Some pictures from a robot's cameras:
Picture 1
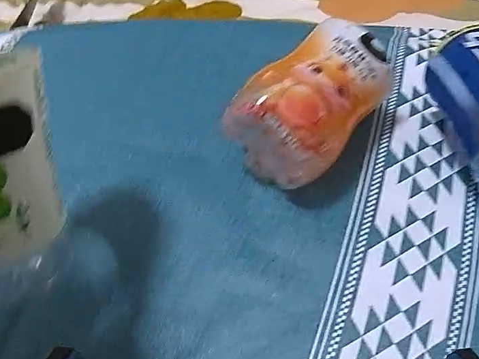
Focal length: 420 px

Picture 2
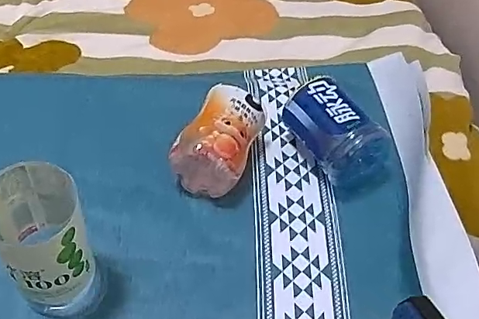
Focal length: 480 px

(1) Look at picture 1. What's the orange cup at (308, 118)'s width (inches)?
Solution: Probably around 2.1 in.
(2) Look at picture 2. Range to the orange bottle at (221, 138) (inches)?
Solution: The camera is 14.5 in from the orange bottle at (221, 138).
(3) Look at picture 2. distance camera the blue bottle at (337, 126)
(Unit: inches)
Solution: Looks like 14.9 in.
